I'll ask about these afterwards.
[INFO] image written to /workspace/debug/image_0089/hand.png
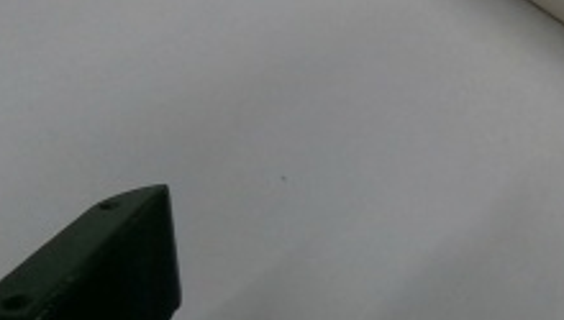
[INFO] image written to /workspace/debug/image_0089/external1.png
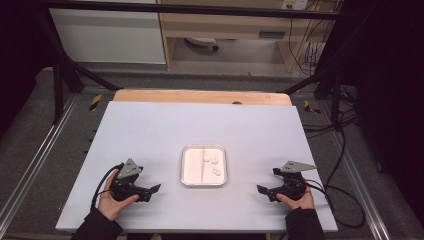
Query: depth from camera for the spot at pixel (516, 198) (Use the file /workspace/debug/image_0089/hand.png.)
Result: 13.2 centimeters
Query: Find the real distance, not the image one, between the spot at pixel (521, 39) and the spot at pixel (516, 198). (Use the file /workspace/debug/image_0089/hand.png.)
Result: 5.5 centimeters
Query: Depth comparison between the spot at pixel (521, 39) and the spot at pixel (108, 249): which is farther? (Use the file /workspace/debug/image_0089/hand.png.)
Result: the spot at pixel (521, 39)
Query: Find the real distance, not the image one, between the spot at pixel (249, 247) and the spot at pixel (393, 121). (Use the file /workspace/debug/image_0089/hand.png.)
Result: 5.1 centimeters
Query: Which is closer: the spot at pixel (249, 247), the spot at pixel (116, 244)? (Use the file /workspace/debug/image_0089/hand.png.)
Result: the spot at pixel (116, 244)
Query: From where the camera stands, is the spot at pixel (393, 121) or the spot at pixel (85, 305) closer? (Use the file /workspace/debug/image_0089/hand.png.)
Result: the spot at pixel (85, 305)
